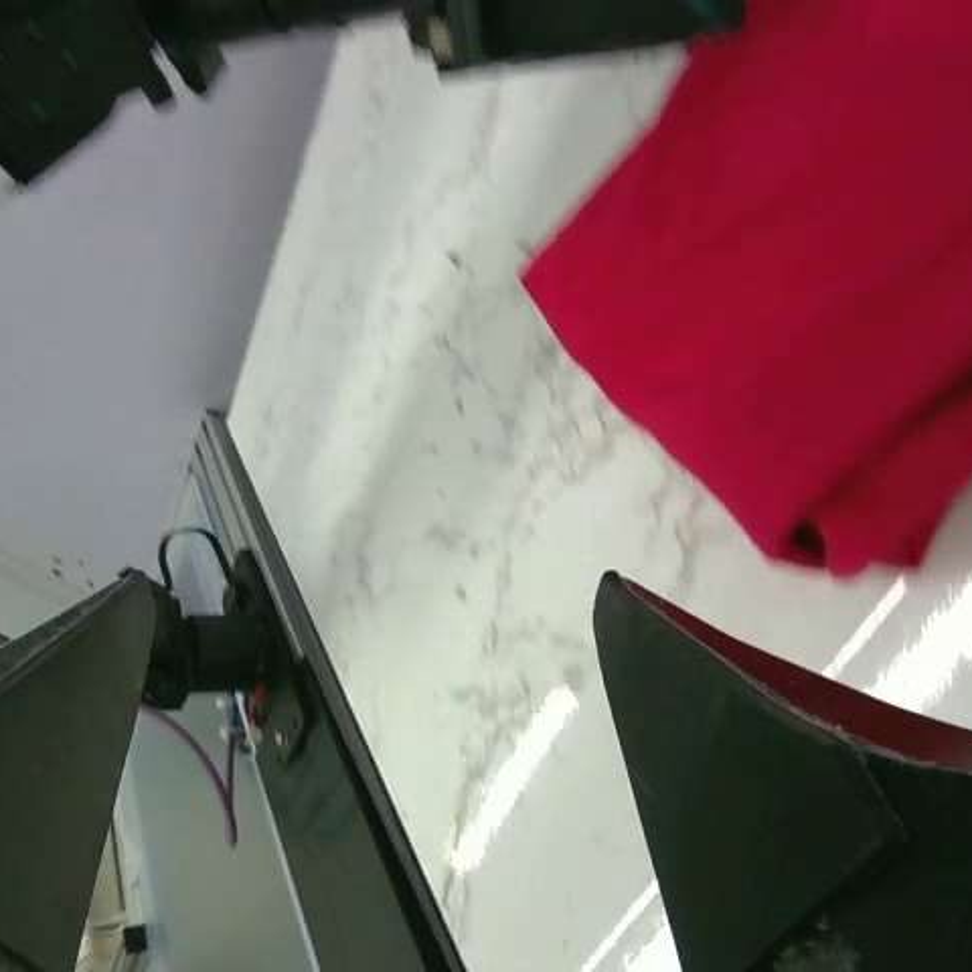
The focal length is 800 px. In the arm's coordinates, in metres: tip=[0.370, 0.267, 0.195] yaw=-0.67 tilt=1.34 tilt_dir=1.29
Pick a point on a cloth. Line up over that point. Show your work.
Cloth: at (792, 284)
Where the gripper would land: (873, 633)
Offset right in the image ≈ 0.018 m, ignoring height (the point only appears left of the landing spot because of the viewpoint)
Offset up in the image ≈ 0.096 m
Image right, in the arm's axes = (cos(yaw), sin(yaw)) = (cos(-0.67), sin(-0.67)) = (0.784, -0.621)
Image up, in the arm's axes = (-sin(yaw), cos(yaw)) = (0.621, 0.784)
Move = offset right * image right + offset up * image up = 0.018 * (0.784, -0.621) + 0.096 * (0.621, 0.784) = (0.074, 0.064) m
Goal = tip + move = (0.370, 0.267) + (0.074, 0.064) = (0.444, 0.331) m
Length of the move = sqrt(0.074^2 + 0.064^2) = 0.098 m
Already lined up (within 0.02 m)? 0.098 >= 0.02, so no
